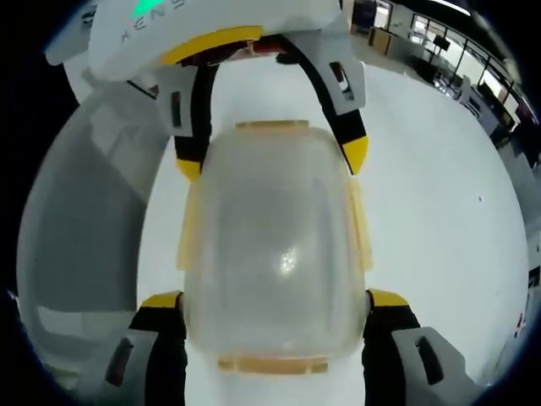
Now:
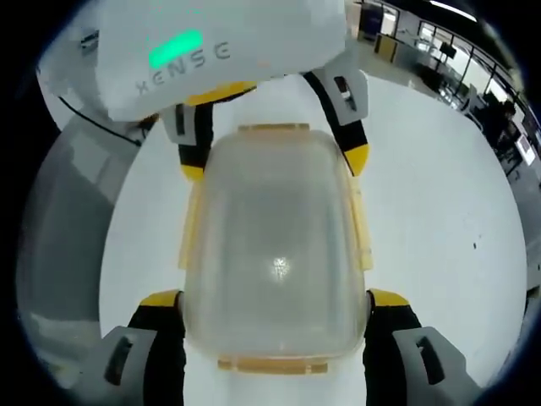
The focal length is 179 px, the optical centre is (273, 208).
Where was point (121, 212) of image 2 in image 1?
[168, 171]
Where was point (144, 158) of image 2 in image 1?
hidden
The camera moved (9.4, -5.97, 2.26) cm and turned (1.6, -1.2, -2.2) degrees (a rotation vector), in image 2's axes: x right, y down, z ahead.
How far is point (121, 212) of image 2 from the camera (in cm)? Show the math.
Match in image 1: (168, 171)
Lens distortion: too large to triangulate
Estimated depth ≈ 20.7 cm
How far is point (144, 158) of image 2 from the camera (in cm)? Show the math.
Match in image 1: hidden, so can't triangulate
Estimated depth ≈ 25.1 cm
